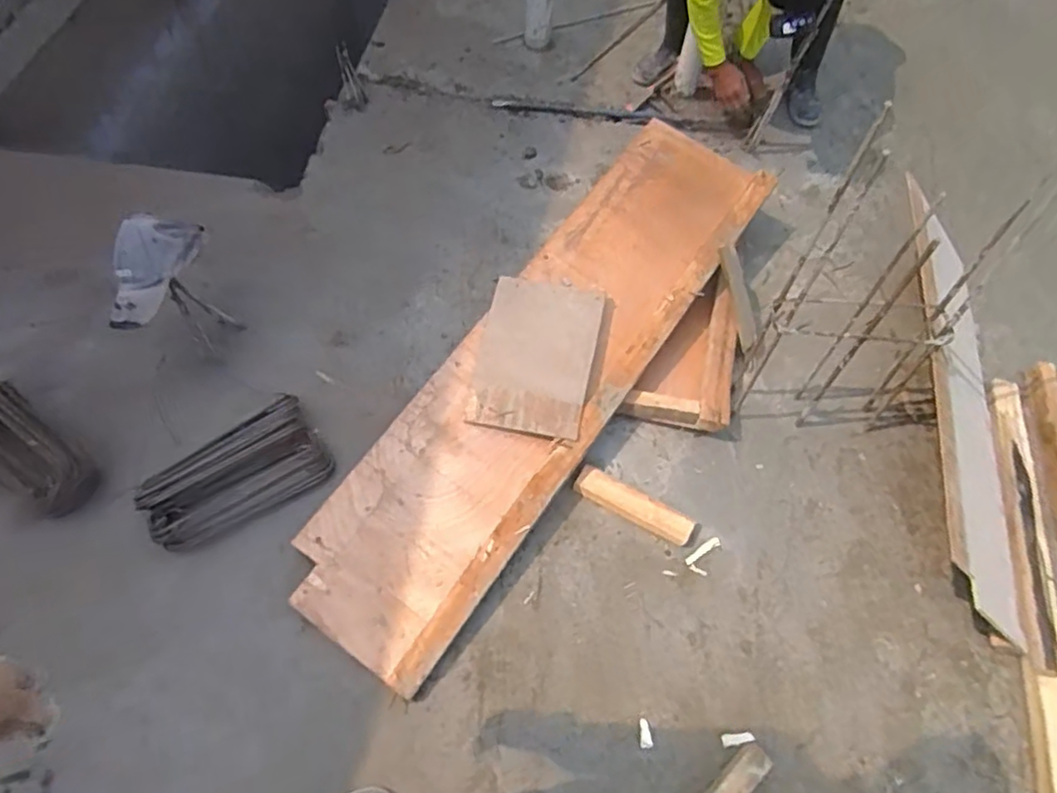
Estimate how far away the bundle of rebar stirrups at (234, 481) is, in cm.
147.8
